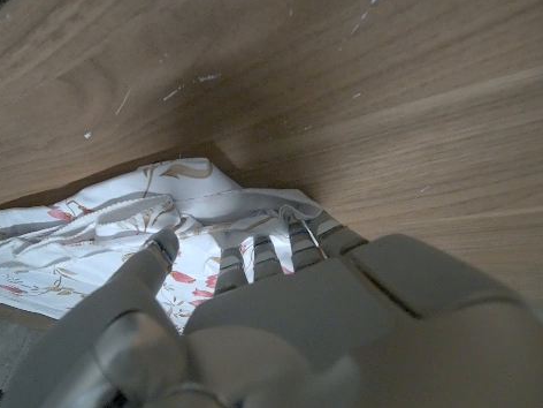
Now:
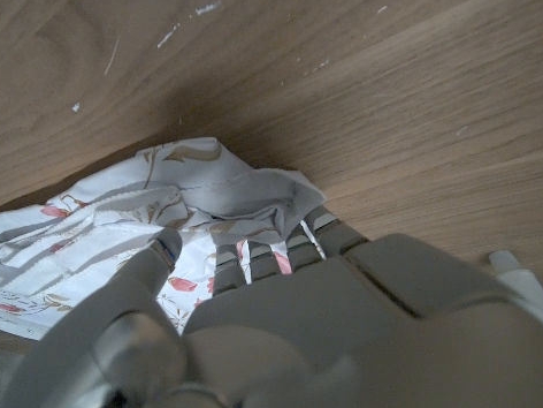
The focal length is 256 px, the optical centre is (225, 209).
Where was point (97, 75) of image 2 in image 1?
[108, 114]
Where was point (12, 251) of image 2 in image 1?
[21, 244]
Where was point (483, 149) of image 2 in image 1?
[443, 204]
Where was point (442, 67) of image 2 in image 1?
[408, 141]
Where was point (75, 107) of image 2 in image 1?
[86, 135]
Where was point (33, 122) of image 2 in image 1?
[48, 142]
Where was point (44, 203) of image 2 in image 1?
[51, 205]
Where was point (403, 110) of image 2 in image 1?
[374, 168]
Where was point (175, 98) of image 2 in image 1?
[176, 138]
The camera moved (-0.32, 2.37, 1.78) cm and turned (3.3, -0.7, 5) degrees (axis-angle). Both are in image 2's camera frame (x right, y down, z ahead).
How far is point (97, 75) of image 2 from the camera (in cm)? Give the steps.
Same point in image 1: (108, 114)
Lens distortion: small, but non-square pixels can throw off triangulation
Depth by eye ≈ 11.5 cm
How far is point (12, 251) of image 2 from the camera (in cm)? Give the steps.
Same point in image 1: (21, 244)
Lens distortion: small
Without the rotation = (21, 244) rotated by (-3.3, 0.7, -5) degrees = (28, 276)
Disparity in y = 276 − 251 = 25 px
Pixels from centre = 276 − 209 = 67 px
Depth = (focal length × move down − pixels from centre × move ahead) ÷ disparity = (256 × 2.37 − 67 × 1.78) ÷ 25 = (606.72 − 119.26) ÷ 25 = 487.46 ÷ 25 = 19.5 cm
